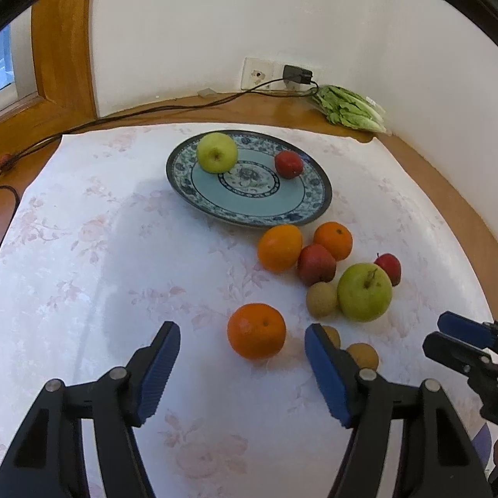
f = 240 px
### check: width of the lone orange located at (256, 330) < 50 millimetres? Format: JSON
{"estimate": true}

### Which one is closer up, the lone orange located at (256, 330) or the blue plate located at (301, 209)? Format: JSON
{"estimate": "lone orange"}

